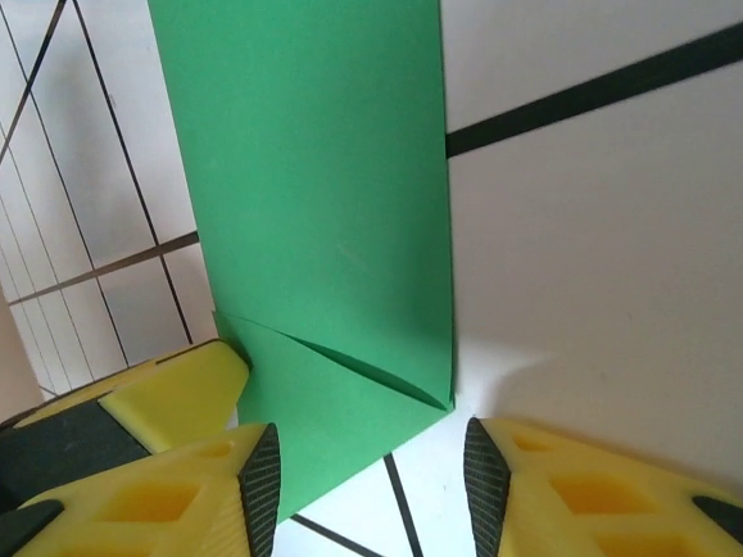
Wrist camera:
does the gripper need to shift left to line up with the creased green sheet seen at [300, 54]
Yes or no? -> yes
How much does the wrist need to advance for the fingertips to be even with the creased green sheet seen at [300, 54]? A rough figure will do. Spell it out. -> four centimetres
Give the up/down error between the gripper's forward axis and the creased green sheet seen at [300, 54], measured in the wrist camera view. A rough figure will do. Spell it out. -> six centimetres up
